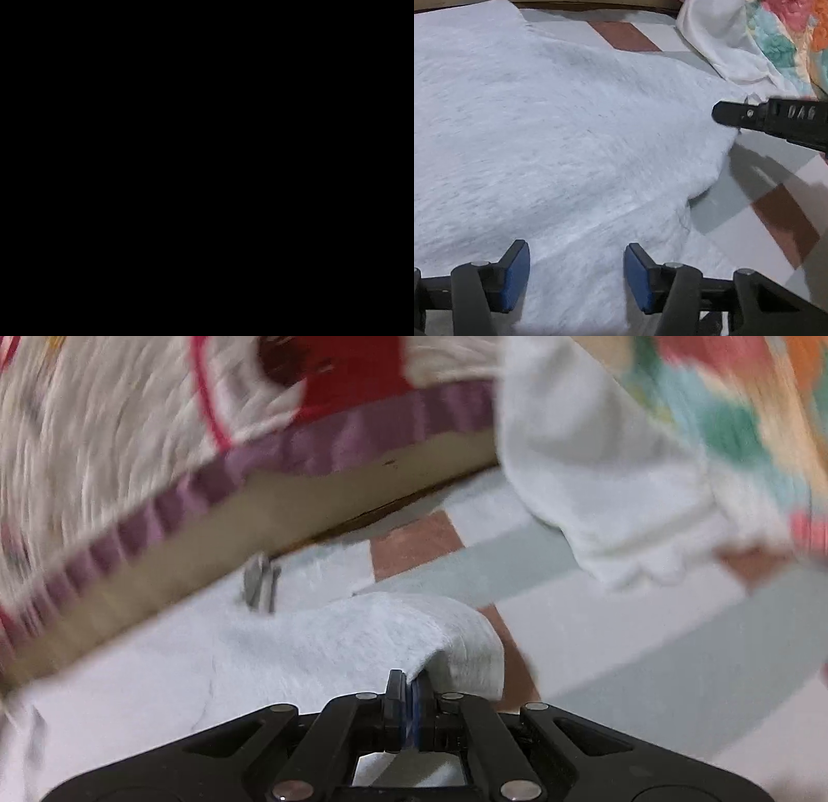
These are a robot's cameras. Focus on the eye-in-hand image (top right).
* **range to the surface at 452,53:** 0.229 m
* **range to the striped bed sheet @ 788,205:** 0.281 m
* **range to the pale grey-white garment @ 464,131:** 0.187 m
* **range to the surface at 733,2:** 0.403 m
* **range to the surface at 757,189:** 0.276 m
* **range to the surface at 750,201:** 0.262 m
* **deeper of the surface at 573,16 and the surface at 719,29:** the surface at 719,29
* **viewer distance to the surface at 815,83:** 0.454 m
